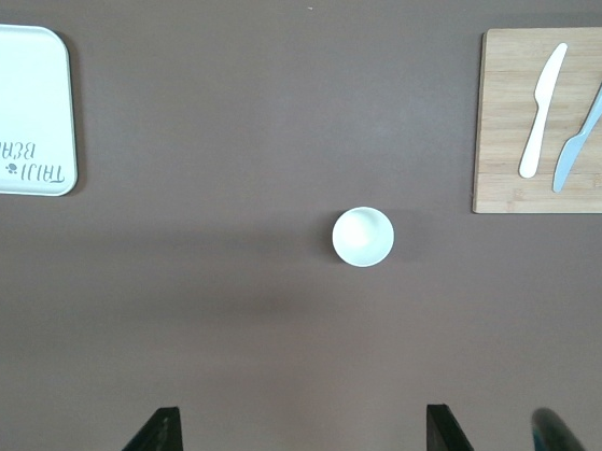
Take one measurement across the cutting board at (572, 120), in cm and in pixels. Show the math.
True span ~ 24.0 cm
Edge pixels: (572, 28), (572, 212)
Span in pixels = 212 - 28 = 184 px
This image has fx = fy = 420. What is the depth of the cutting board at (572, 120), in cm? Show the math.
Depth = focal length * true span / span in pixels = 420 * 24.0 / 184 = 54.8 cm
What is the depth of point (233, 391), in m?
0.659
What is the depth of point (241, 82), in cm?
56.3
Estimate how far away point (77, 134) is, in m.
0.580
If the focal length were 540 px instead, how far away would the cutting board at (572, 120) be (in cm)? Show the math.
Depth = focal length * true span / span in pixels = 540 * 24.0 / 184 = 70.4 cm
